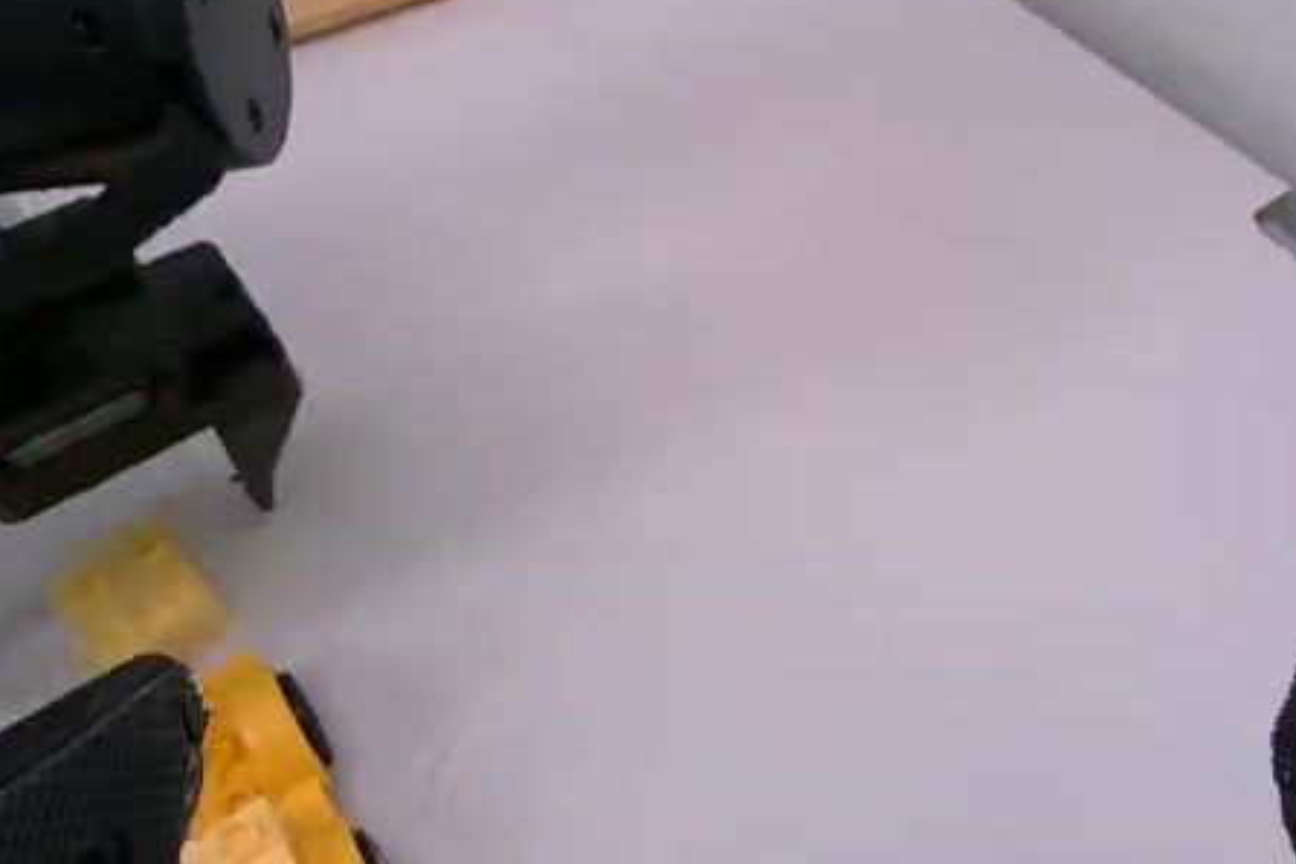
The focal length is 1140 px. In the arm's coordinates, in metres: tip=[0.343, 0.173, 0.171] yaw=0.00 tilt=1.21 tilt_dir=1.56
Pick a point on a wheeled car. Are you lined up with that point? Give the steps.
Wheeled car: at (297, 842)
Going straight down, the gripper lands: below the picture
Gap right in the picture ~ -0.098 m
Gap up in the picture ~ 0.045 m
Picture right, in the arm's axes = (cos(yaw), sin(yaw)) = (cos(0.00), sin(0.00)) = (1.000, 0.000)
Picture up, in the arm's axes = (-sin(yaw), cos(yaw)) = (0.000, 1.000)
Move = gap right * picture right + gap up * picture up = -0.098 * (1.000, 0.000) + 0.045 * (0.000, 1.000) = (-0.098, 0.045) m
Target = tip + move = (0.343, 0.173) + (-0.098, 0.045) = (0.245, 0.218) m
Length of the move = sqrt((-0.098)**2 + 0.045**2) = 0.108 m
Lined up (within 0.02 m)? 0.108 >= 0.02, so no
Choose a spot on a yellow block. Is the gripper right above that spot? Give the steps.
Yellow block: at (143, 592)
Going straight down, the gripper lands: below the picture
Gap right in the picture ~ -0.162 m
Gap up in the picture ~ 0.114 m
Picture right, in the arm's axes = (cos(yaw), sin(yaw)) = (cos(0.00), sin(0.00)) = (1.000, 0.000)
Picture up, in the arm's axes = (-sin(yaw), cos(yaw)) = (0.000, 1.000)
Move = gap right * picture right + gap up * picture up = -0.162 * (1.000, 0.000) + 0.114 * (0.000, 1.000) = (-0.162, 0.114) m
Target = tip + move = (0.343, 0.173) + (-0.162, 0.114) = (0.181, 0.287) m
Length of the move = sqrt((-0.162)**2 + 0.114**2) = 0.198 m
Lined up (within 0.02 m)? 0.198 >= 0.02, so no
